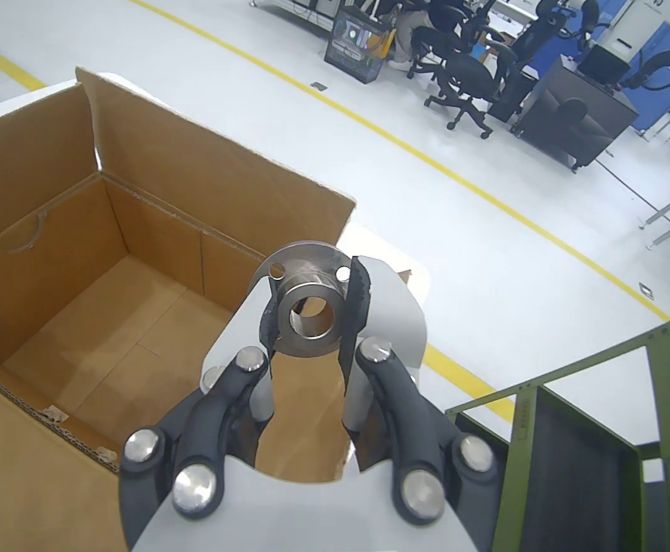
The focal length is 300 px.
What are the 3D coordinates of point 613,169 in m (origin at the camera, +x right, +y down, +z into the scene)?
(3.300, -1.254, 3.612)

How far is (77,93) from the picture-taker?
0.284m

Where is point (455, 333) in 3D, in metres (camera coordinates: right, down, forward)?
(0.567, 0.289, 1.475)

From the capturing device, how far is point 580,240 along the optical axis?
2.438 m

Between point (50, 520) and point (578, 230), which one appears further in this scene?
point (578, 230)

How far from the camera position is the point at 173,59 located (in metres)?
2.199

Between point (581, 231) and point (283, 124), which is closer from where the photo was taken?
point (283, 124)

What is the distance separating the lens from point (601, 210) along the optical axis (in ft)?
9.498

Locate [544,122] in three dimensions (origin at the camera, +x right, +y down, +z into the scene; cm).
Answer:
(207.6, -152.0, 307.6)

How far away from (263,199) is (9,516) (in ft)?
1.012

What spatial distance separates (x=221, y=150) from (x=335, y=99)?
2.620m

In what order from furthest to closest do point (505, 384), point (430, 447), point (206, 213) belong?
point (505, 384) → point (206, 213) → point (430, 447)

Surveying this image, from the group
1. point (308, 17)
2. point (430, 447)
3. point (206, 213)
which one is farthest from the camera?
point (308, 17)

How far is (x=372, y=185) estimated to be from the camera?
2.005 meters

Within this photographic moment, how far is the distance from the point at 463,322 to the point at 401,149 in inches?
58.41

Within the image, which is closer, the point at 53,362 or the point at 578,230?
the point at 53,362

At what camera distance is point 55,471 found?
0.592 ft

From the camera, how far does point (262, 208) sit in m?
0.314

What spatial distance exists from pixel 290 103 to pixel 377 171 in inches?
35.06

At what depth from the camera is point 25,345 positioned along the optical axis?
0.353 meters

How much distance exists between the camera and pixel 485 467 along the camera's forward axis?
0.065 m

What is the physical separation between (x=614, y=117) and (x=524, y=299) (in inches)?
95.98

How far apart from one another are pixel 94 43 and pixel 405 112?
8.267 feet
